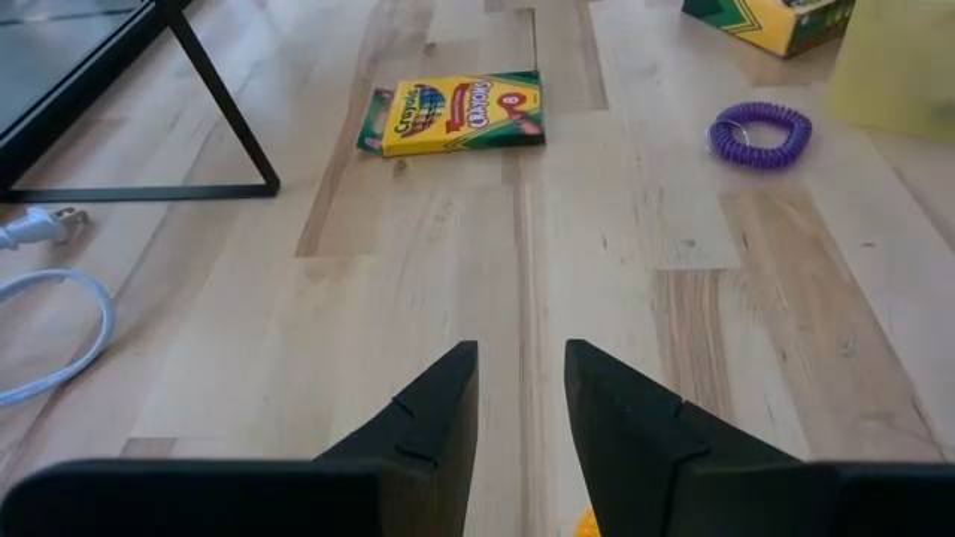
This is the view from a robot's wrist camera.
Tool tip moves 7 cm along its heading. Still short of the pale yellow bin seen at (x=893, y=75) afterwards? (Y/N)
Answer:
Y
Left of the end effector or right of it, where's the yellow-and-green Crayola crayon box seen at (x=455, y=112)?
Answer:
left
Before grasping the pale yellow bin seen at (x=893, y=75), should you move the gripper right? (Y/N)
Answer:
Y
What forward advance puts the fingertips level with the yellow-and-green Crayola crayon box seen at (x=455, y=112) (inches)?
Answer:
about 8.6 in
